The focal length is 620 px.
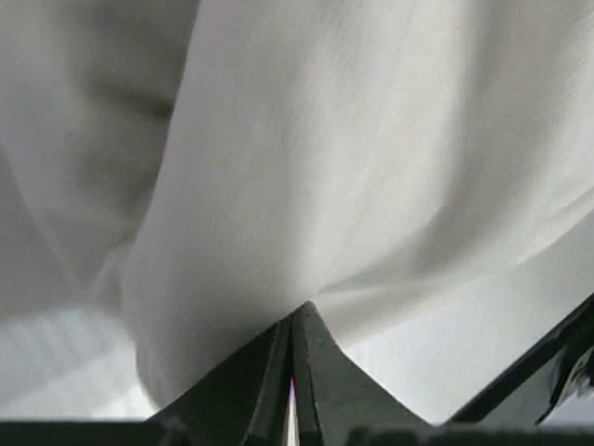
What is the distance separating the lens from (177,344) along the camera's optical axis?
140 millimetres

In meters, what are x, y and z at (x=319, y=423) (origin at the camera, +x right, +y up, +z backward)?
(0.002, -0.025, -0.078)

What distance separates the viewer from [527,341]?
365 mm

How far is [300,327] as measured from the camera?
0.403 ft

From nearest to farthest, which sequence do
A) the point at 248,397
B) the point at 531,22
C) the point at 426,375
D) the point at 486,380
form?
the point at 248,397, the point at 531,22, the point at 426,375, the point at 486,380

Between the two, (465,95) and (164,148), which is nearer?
(164,148)

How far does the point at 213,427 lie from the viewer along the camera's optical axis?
0.249 feet

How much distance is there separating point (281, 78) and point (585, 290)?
1.095ft

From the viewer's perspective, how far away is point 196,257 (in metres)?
0.13

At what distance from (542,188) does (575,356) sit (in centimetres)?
26.3

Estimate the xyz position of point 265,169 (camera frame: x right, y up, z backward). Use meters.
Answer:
(-0.007, 0.011, -0.127)

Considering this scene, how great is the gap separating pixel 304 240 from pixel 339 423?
6.7 centimetres

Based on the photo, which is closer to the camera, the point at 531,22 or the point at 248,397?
the point at 248,397

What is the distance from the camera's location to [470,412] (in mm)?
354

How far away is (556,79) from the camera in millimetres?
178

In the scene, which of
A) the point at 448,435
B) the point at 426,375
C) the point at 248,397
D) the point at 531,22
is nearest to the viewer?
the point at 448,435

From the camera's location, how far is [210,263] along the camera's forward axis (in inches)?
5.20

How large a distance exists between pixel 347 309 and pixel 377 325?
0.02 m

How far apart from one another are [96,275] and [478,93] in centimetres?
11.6

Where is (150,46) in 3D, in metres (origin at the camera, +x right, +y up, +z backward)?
(-0.030, 0.035, -0.126)

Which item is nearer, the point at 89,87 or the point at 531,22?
the point at 89,87

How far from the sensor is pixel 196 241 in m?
0.13

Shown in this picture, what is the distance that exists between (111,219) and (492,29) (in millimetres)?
112
